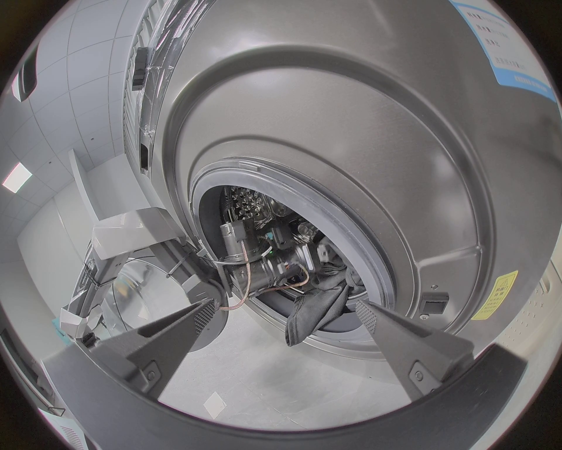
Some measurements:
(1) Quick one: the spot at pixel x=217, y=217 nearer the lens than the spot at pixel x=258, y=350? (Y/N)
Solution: Y.
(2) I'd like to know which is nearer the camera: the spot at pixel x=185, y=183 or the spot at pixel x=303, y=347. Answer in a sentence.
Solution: Between the spot at pixel x=185, y=183 and the spot at pixel x=303, y=347, the one more in the foreground is the spot at pixel x=185, y=183.
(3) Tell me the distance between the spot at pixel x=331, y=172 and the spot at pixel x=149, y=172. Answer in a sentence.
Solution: A straight line from the spot at pixel x=331, y=172 to the spot at pixel x=149, y=172 would be 15.2 in long.
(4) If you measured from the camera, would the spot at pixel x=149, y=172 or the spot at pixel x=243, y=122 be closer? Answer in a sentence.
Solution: Out of the spot at pixel x=149, y=172 and the spot at pixel x=243, y=122, closest to the camera is the spot at pixel x=243, y=122.
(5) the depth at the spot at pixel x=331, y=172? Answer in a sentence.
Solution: The estimated depth of the spot at pixel x=331, y=172 from the camera is 3.0 in.
